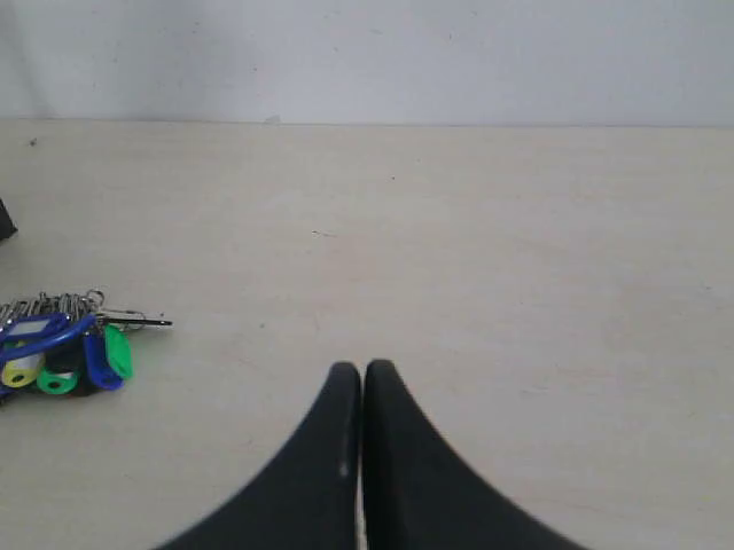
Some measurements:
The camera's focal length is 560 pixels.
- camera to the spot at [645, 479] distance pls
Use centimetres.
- 29.1 centimetres.
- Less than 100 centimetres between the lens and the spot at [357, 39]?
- Yep.
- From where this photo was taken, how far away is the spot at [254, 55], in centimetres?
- 65.6 centimetres.
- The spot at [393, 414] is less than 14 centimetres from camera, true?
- Yep.
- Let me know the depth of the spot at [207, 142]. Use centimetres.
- 65.8 centimetres.
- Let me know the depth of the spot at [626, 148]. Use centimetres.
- 60.5 centimetres.
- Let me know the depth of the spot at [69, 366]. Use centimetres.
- 34.8 centimetres.
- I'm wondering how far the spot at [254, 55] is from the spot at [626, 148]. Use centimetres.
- 42.5 centimetres.
